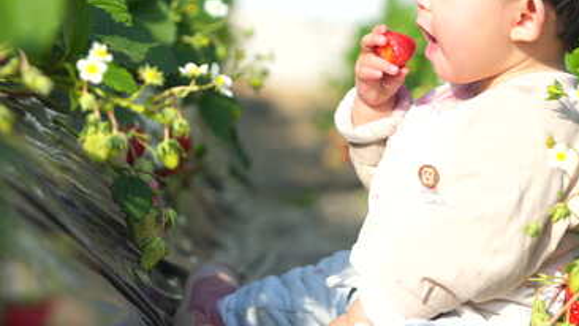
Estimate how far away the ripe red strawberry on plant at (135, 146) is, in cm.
214.5
